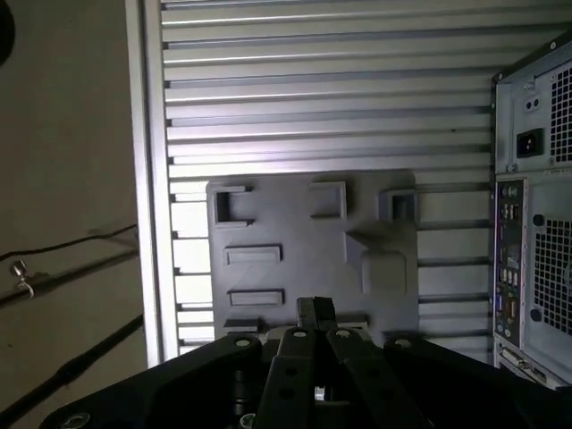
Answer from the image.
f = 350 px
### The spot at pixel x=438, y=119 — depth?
36.0 cm.

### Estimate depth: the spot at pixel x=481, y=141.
36.0 cm.

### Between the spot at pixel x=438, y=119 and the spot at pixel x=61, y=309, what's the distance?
129.7 cm.

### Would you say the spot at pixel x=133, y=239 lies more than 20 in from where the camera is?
Yes.

